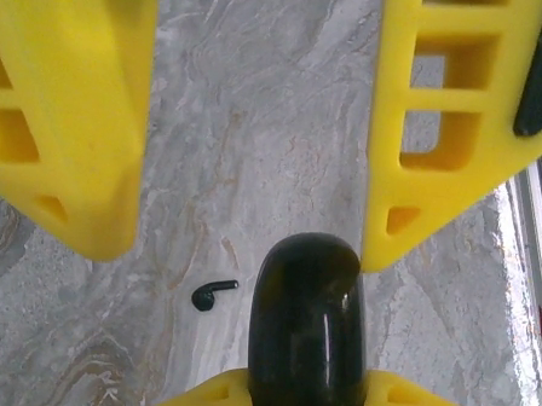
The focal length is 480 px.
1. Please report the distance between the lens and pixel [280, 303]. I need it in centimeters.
7.6 centimeters
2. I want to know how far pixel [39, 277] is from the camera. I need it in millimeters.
353 millimeters
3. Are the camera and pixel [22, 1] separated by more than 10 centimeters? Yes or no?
no
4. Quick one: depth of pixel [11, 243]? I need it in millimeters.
365 millimeters
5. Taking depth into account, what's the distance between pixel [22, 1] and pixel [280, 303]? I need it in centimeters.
5.9 centimeters
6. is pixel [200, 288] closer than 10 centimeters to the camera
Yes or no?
no
